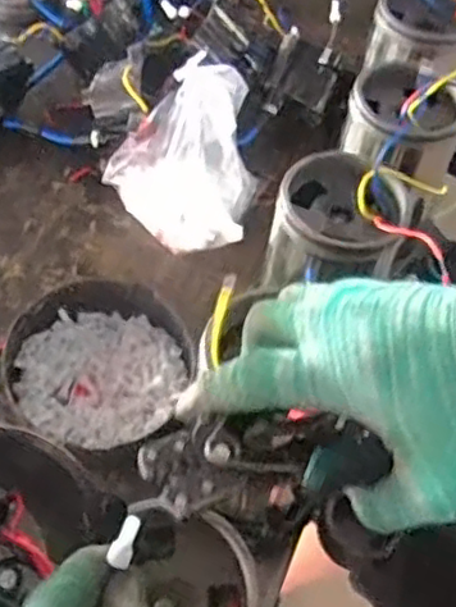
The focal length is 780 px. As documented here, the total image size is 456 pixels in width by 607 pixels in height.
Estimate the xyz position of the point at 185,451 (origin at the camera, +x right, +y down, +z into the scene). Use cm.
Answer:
(-1.9, 6.3, 34.1)

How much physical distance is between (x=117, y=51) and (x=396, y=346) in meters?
0.571

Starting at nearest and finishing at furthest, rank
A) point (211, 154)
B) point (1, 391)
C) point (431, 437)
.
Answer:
point (431, 437)
point (1, 391)
point (211, 154)

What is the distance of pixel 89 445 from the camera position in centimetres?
58.4

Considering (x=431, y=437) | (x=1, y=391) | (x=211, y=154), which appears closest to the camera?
(x=431, y=437)

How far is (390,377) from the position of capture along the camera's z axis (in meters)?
0.331

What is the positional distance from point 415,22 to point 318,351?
18.25 inches

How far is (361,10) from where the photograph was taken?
0.975 meters

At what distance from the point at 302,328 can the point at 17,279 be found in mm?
396

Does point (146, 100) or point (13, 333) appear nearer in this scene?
point (13, 333)

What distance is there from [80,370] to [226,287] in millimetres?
225

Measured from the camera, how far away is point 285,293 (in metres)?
0.400

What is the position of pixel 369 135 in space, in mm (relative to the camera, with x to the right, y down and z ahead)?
(109, -130, 596)

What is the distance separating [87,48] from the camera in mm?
796

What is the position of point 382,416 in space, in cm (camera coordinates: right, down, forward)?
(6.4, 4.7, 33.4)

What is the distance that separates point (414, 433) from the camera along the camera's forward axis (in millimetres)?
331

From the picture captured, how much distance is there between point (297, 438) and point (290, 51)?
0.554 m

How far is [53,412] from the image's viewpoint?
597mm

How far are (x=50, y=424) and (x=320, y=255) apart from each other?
0.791 feet

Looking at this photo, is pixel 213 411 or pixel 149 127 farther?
pixel 149 127

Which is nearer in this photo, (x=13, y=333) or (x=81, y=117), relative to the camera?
(x=13, y=333)

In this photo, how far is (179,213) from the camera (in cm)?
71.1

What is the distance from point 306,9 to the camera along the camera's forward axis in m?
0.999
